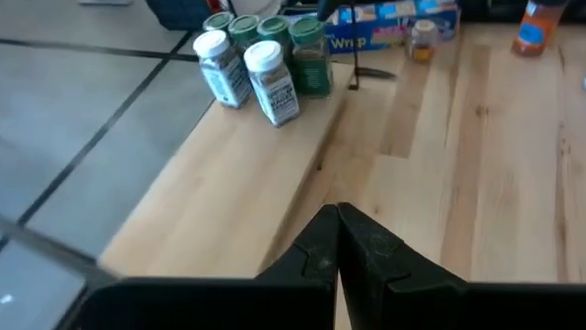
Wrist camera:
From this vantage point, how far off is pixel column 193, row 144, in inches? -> I'd estimate 18 inches.
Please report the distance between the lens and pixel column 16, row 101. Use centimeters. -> 243 centimeters or so.
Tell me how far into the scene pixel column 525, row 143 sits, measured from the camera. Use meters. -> It's roughly 0.40 meters from the lens.
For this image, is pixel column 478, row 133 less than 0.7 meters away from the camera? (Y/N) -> Y
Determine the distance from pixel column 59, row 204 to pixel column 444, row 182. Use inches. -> Best guess: 76 inches.
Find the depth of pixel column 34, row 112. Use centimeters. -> I'd estimate 229 centimeters.
